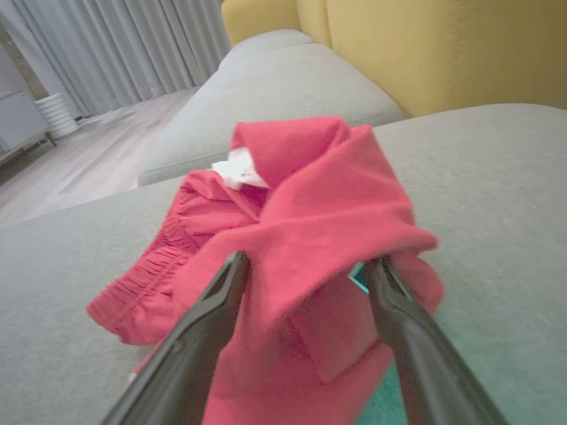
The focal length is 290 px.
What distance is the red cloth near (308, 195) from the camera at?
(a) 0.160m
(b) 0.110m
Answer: b
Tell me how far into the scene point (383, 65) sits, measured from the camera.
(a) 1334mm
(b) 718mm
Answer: b
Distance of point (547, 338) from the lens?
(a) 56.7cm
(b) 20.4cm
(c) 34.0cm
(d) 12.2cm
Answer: d
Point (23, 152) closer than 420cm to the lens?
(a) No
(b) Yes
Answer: b
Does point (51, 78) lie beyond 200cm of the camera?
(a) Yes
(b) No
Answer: a
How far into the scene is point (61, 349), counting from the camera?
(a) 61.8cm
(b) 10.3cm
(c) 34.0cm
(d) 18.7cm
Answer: d
